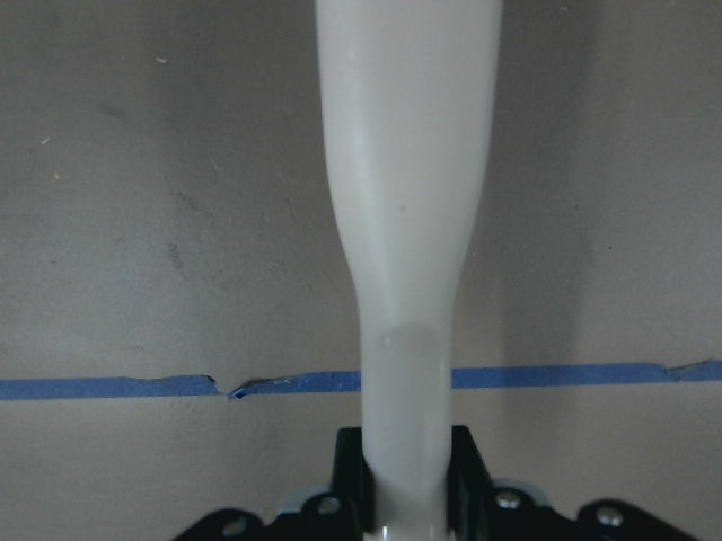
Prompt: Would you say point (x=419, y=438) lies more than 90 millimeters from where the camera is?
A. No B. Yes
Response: B.

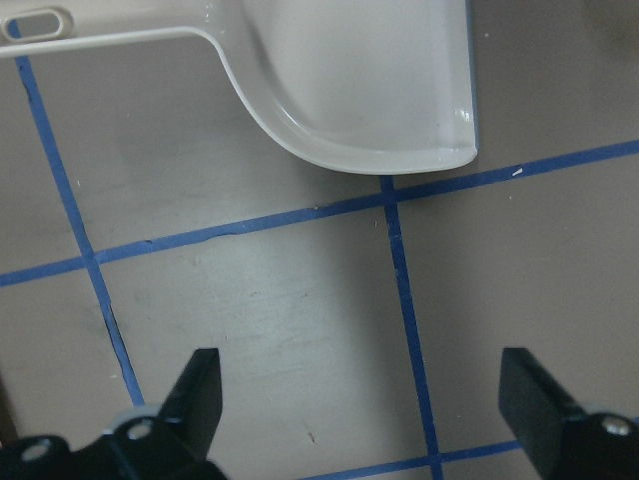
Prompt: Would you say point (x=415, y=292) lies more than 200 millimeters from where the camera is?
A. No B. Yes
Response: B.

